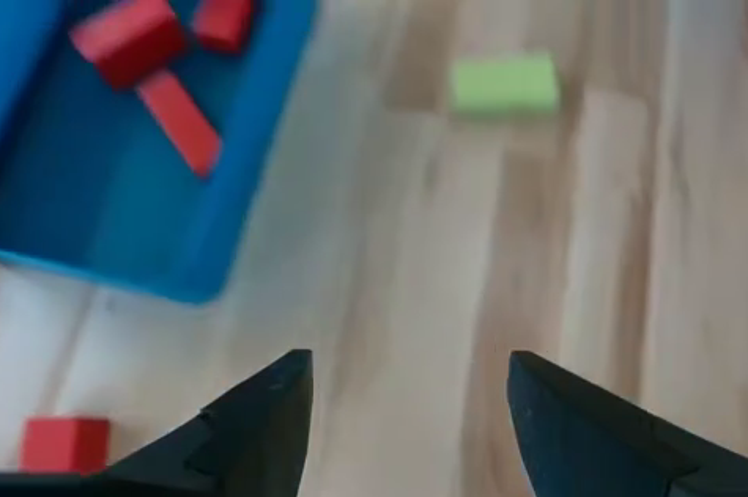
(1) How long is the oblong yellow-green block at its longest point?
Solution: 6.4 centimetres.
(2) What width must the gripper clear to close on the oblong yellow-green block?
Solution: 3.3 centimetres.
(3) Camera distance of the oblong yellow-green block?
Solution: 30.5 centimetres.
